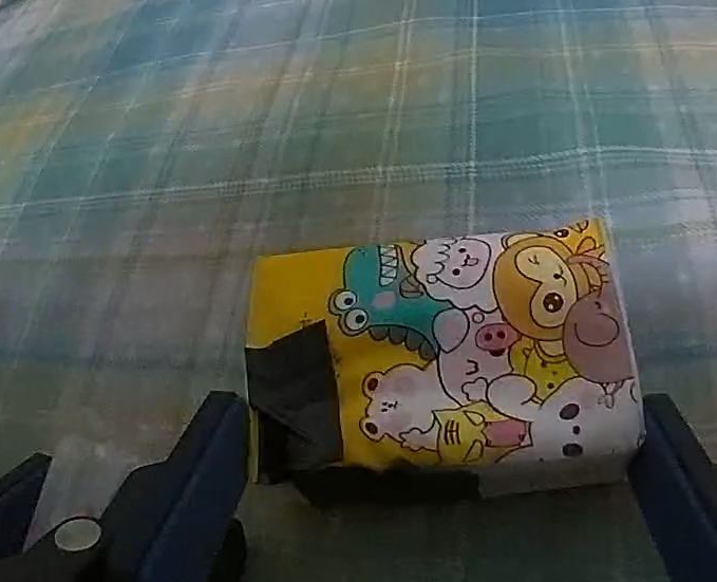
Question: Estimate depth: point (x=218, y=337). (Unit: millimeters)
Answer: ~164 millimetres.

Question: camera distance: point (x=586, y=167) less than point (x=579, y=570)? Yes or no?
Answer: No.

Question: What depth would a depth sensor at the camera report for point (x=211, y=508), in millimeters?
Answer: ~99 millimetres.

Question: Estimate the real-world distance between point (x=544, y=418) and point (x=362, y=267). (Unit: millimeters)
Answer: ~47 millimetres.

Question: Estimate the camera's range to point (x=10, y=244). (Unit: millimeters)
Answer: ~209 millimetres.

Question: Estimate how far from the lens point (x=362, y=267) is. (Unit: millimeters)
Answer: ~132 millimetres.

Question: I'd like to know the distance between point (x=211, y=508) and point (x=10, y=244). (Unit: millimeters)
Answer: ~158 millimetres.

